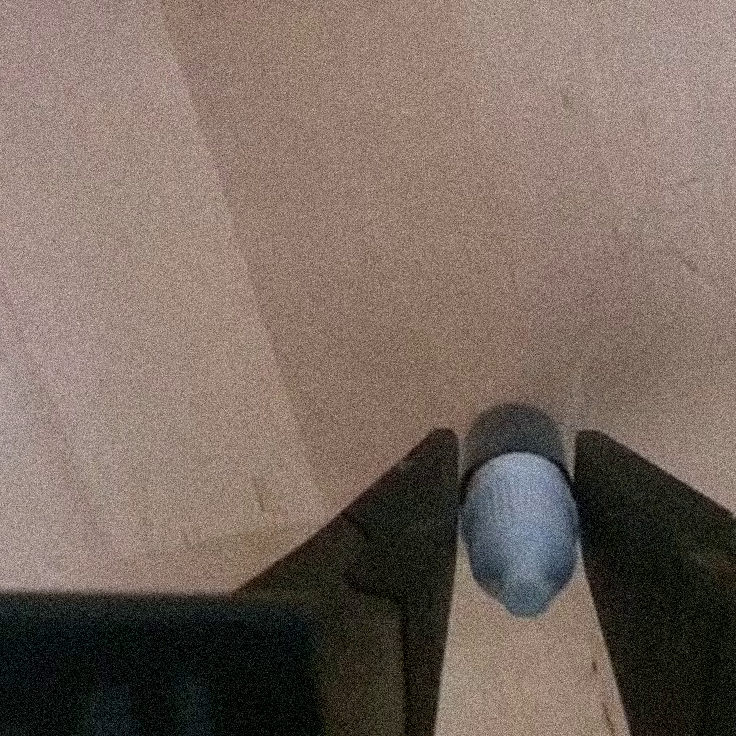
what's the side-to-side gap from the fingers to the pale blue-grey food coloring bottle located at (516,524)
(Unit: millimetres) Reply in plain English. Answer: The side offset from the fingertips to the pale blue-grey food coloring bottle located at (516,524) works out to 2 mm left.
